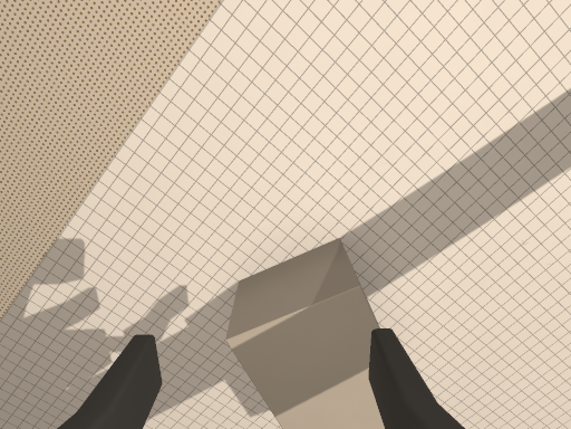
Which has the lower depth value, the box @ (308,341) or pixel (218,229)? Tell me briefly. Should be the box @ (308,341).
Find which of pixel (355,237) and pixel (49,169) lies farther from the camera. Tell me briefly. It's pixel (49,169).
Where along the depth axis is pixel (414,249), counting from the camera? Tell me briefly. The camera is 27.4 centimeters from pixel (414,249).
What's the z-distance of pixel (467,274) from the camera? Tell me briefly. 28.3 centimeters.
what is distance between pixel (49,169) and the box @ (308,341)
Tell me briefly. Looks like 113.3 centimeters.
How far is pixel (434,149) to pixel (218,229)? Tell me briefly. Roughly 17.7 centimeters.
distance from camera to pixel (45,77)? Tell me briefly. Maybe 94.7 centimeters.
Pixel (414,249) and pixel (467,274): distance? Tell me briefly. Roughly 5.4 centimeters.
